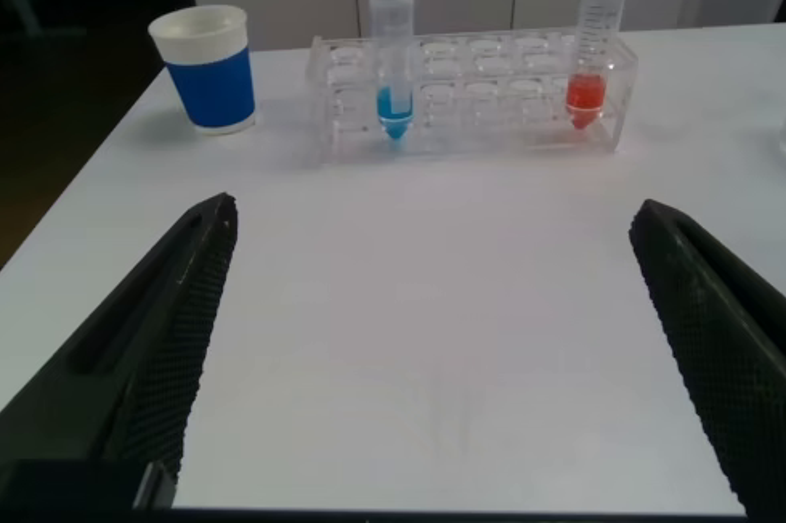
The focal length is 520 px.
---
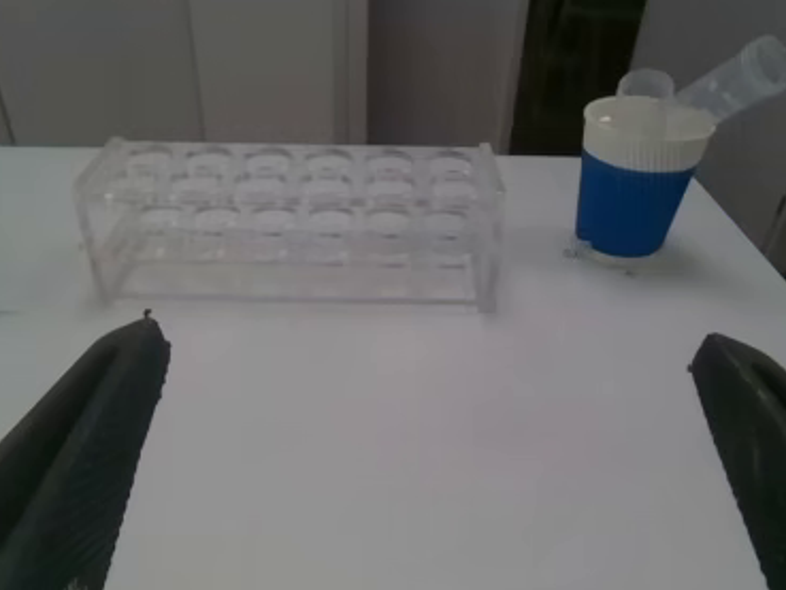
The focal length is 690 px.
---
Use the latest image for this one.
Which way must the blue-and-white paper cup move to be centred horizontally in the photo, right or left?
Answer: Left
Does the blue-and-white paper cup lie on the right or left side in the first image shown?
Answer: Left
